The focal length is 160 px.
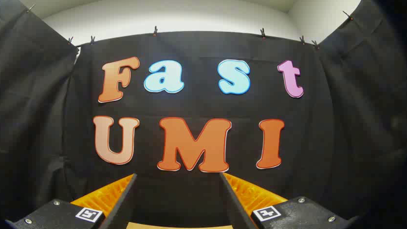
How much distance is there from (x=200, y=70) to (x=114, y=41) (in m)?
0.69

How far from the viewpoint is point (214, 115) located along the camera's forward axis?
0.77 meters

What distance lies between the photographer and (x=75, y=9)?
4.030ft

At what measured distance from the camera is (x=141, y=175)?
27.62 inches

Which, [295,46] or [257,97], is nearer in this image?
[257,97]

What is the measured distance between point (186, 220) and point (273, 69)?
3.463ft

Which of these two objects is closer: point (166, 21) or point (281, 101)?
point (281, 101)

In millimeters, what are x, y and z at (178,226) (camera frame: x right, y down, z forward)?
(-100, 685, 635)

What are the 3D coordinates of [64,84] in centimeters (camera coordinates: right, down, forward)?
(-93.1, -22.7, 75.9)

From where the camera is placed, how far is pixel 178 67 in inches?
32.67

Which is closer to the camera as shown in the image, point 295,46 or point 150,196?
point 150,196

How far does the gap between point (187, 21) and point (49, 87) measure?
55.77 inches

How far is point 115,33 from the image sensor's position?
120.9 cm

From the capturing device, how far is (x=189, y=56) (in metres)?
0.85

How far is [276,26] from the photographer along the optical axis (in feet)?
4.90

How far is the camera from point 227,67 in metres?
0.83

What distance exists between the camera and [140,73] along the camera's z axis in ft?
2.70

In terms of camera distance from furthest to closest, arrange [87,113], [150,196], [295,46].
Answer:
1. [295,46]
2. [87,113]
3. [150,196]

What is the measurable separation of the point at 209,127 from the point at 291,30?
182.7 cm

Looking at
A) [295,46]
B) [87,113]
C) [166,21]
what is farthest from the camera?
[166,21]

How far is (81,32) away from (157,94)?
1.52 metres

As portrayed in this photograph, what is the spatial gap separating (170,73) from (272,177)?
32.63 inches

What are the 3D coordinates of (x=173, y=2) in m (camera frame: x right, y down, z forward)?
(-0.293, -1.509, 1.398)
